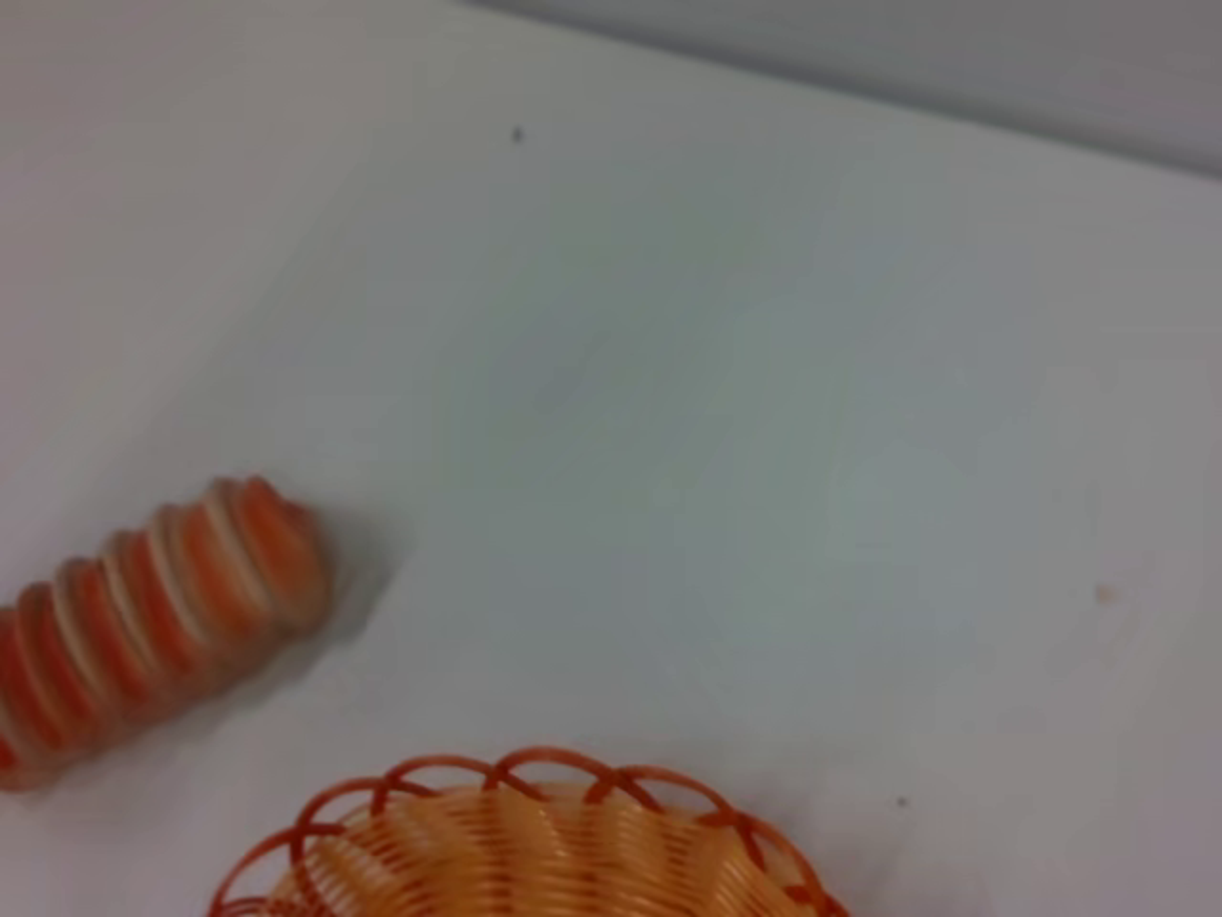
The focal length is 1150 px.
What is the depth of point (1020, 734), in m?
0.304
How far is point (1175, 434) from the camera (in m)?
0.333
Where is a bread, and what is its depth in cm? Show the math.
Location: (155, 612)
Edge pixels: (100, 550), (188, 707)
Size in the image = sqrt((188 - 100)^2 + (707 - 550)^2) = 180 px
True size ≈ 5.8 cm
Distance = focal length * true size / size in the image = 1150 * 5.8 / 180 = 37.1 cm
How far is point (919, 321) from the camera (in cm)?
37.4
